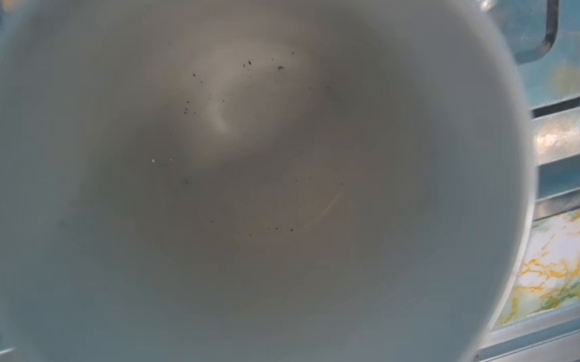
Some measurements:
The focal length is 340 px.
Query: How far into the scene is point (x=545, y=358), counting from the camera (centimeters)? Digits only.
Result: 18.8
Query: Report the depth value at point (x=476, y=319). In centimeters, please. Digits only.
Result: 6.2
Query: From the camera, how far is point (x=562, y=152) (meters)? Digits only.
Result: 0.156
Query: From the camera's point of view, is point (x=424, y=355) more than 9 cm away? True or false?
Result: False
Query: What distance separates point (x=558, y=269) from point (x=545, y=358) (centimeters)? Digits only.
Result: 5.5
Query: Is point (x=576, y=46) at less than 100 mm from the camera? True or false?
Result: False
